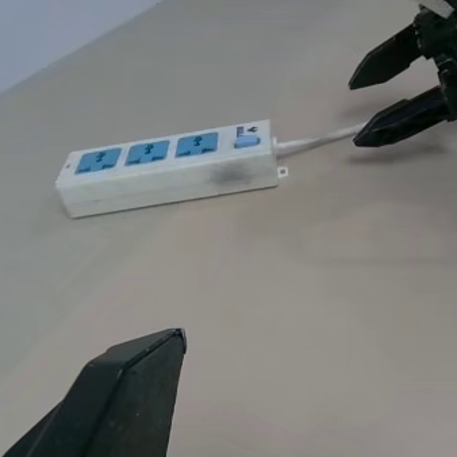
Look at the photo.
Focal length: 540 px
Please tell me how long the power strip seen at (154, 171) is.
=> The longest visible dimension of the power strip seen at (154, 171) is 16.4 centimeters.
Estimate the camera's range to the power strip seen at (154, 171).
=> The camera is separated from the power strip seen at (154, 171) by 39.2 centimeters.
